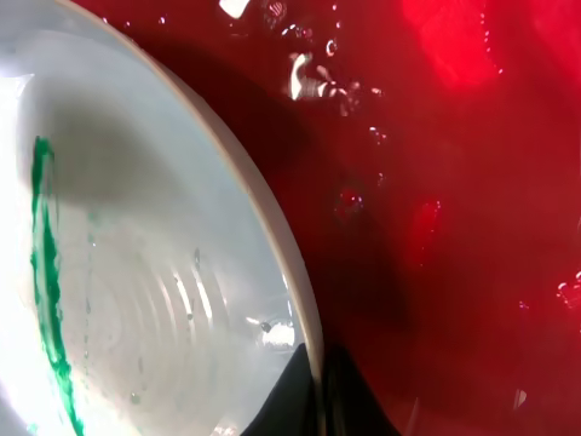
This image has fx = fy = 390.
> Is the surface at 42,82 less than 60 mm away from where the picture was taken?
No.
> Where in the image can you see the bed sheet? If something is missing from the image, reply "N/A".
N/A
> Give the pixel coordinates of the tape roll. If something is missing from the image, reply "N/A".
N/A
> red tray floor visible?
Yes.
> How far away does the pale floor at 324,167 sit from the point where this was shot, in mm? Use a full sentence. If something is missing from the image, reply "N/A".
N/A
